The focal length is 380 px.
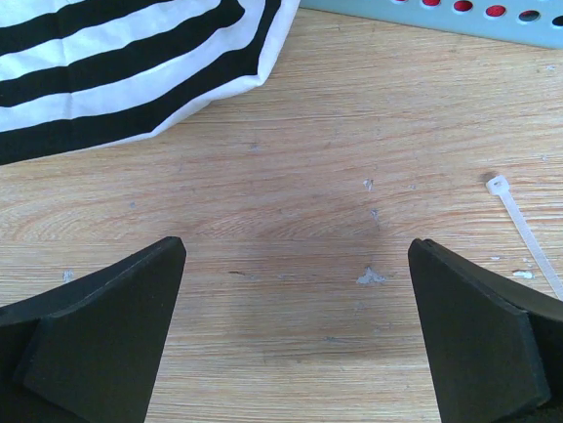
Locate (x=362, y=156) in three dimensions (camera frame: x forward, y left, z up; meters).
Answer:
(0.184, -0.039, 0.027)

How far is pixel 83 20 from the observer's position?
0.213 metres

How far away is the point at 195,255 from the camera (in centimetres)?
18.1

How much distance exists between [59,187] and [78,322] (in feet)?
0.462

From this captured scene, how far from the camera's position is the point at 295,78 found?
0.198 meters

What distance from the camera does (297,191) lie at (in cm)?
18.3

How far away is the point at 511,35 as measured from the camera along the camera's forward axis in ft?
0.597

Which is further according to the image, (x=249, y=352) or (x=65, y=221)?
(x=65, y=221)

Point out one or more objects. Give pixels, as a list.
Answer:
- zip tie (529, 240)

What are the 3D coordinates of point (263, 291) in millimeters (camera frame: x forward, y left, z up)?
(174, 8, -36)

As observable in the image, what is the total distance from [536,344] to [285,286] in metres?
0.115

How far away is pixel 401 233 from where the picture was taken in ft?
0.571

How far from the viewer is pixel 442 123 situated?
0.184 meters

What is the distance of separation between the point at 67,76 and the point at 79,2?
4.8 centimetres

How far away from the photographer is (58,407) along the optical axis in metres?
0.076

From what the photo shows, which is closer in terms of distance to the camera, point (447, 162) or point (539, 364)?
point (539, 364)

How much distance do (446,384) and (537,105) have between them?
147mm

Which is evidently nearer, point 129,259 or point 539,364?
point 539,364
